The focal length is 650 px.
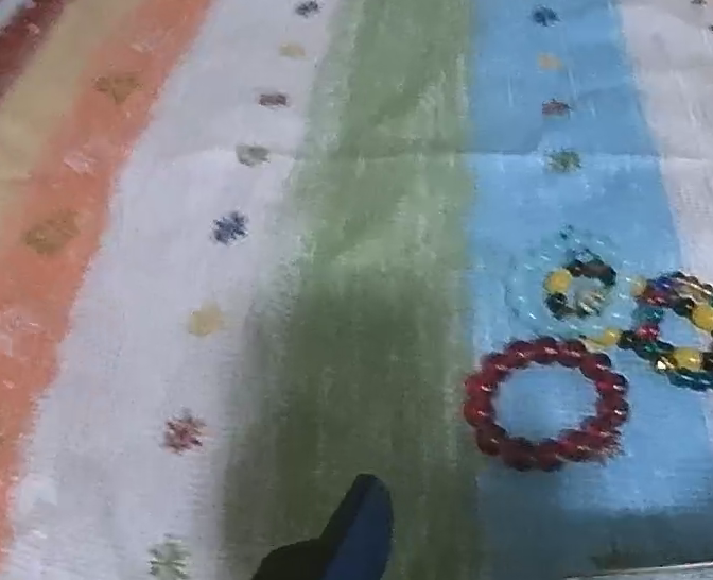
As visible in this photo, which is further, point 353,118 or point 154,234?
point 353,118

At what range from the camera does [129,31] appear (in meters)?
0.510

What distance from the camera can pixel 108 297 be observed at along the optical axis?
0.339m

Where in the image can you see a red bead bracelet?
[546,404]

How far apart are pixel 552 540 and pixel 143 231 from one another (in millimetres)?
272

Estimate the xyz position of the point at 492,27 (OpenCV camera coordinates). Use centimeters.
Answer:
(9.3, -20.1, 46.2)

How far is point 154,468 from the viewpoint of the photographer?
0.278m

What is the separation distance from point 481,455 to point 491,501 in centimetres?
2.1

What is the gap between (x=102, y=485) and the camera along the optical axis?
0.275 metres

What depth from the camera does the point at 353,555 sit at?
0.331ft

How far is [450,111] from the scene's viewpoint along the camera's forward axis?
1.327ft

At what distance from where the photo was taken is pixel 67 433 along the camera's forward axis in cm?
29.2

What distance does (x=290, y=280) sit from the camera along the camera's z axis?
1.086 ft

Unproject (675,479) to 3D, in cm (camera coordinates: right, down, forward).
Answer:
(13.4, 8.3, 24.8)

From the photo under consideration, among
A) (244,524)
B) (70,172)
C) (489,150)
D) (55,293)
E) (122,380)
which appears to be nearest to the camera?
(244,524)

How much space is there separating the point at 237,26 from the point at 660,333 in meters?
0.393

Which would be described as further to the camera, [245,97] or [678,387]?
[245,97]

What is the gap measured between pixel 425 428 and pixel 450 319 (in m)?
0.059
